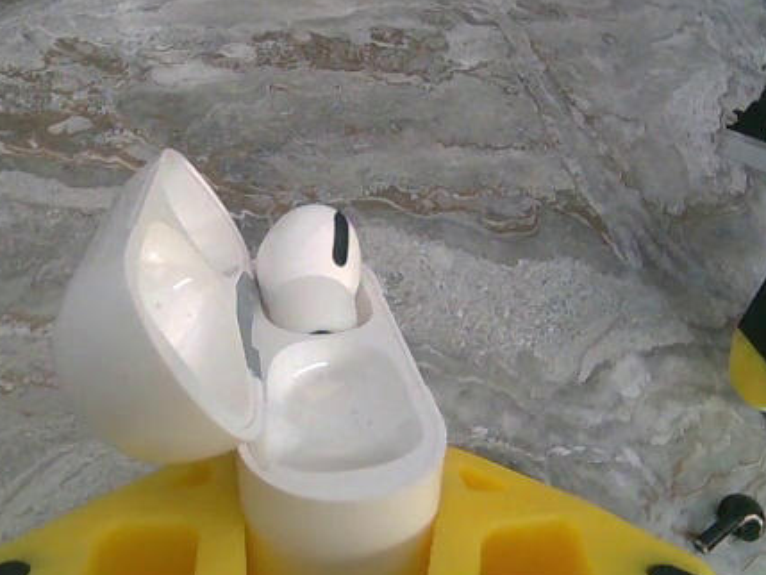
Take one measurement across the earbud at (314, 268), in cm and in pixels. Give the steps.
True size ≈ 1.5 cm
Opposite edges: (256, 268), (361, 268)
Size in pixels = 361 - 256 = 105 px
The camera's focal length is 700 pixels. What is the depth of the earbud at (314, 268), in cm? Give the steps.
Distance = focal length * true size / size in pixels = 700 * 1.5 / 105 = 10.0 cm
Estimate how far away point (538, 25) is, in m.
0.442
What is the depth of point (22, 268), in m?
0.231
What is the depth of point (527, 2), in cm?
45.5
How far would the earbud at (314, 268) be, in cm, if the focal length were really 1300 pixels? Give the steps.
Distance = focal length * true size / size in pixels = 1300 * 1.5 / 105 = 18.6 cm
